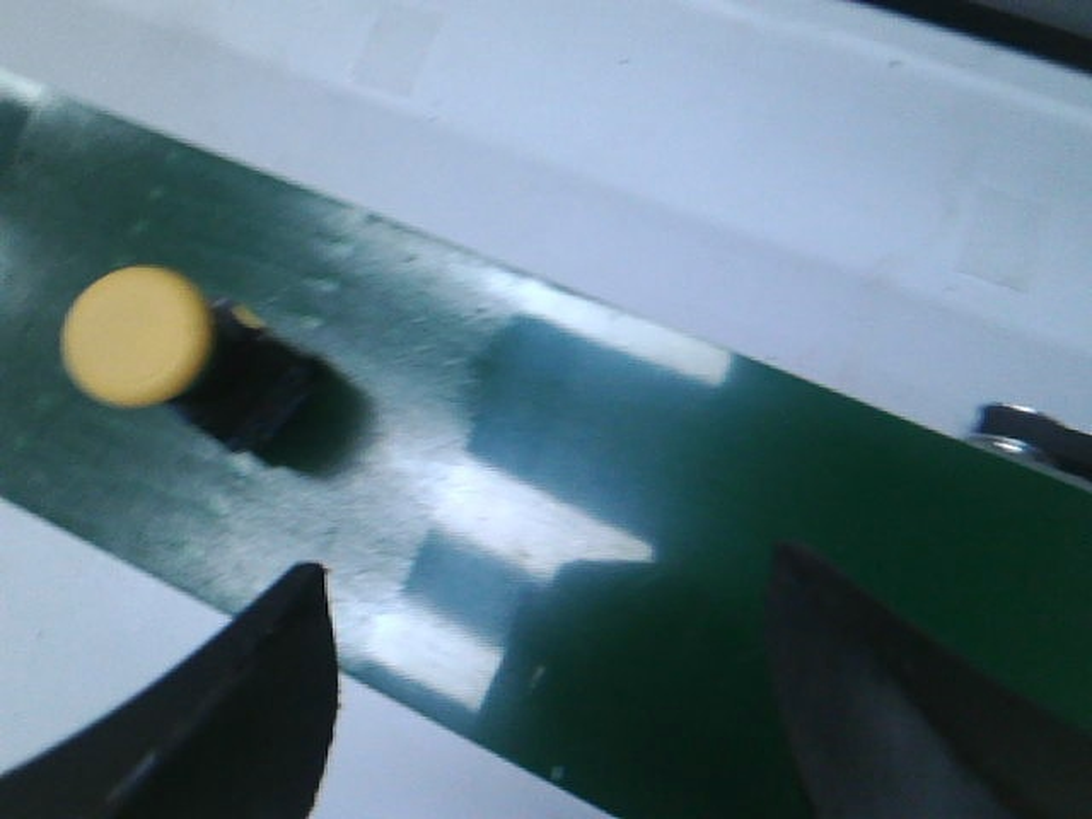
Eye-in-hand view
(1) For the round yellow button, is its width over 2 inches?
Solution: No.
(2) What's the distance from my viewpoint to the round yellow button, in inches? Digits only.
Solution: 8.7
